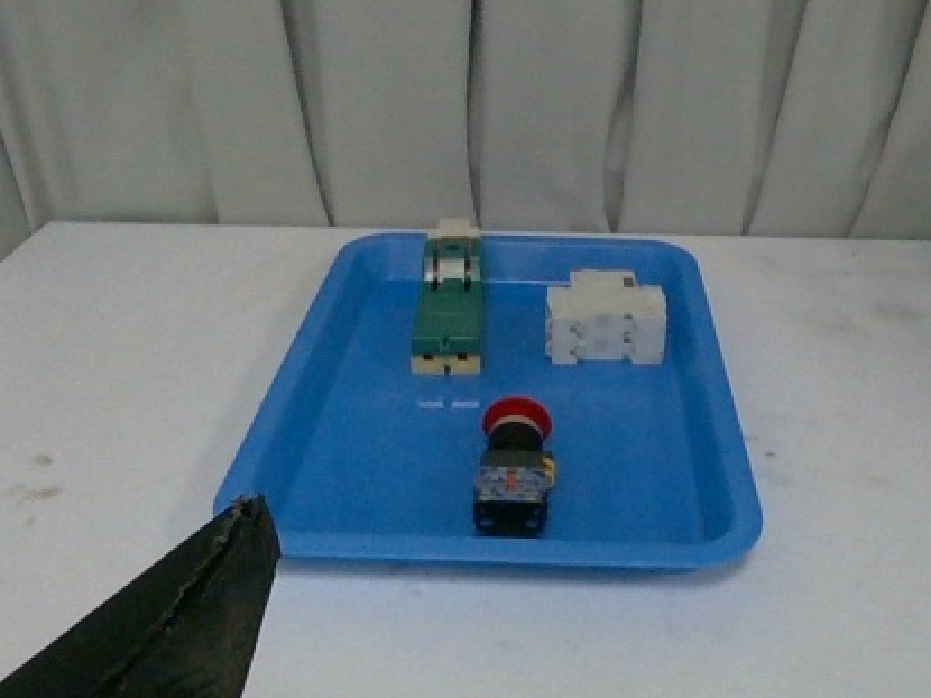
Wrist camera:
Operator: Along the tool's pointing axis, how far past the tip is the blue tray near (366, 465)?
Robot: That'd be 12.5 inches.
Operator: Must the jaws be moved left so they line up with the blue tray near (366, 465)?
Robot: yes
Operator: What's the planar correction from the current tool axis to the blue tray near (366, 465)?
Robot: Shift 4.2 inches left and 9.9 inches down.
